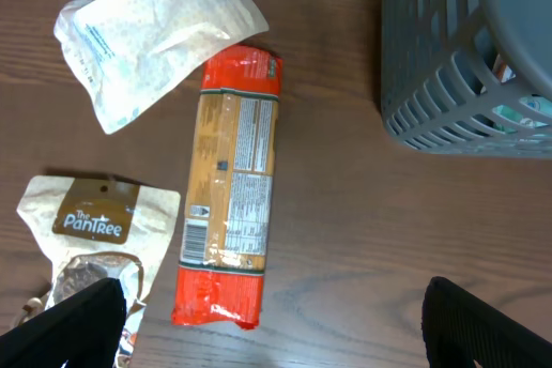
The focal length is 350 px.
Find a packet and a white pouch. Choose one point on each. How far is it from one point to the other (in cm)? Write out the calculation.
Packet: pixel (221, 267), depth ≈ 34.3 cm
White pouch: pixel (138, 36), depth ≈ 35.9 cm
Gap in the image plane ≈ 25.1 cm
Depth gap = 35.9 - 34.3 = 1.6 cm
Straight-line distance = √(gap in the image plane² + depth gap²) = √(25.1² + 1.6²) = 25.2 cm
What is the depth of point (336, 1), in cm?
39.8
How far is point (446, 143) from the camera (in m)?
0.28
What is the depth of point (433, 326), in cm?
8.8
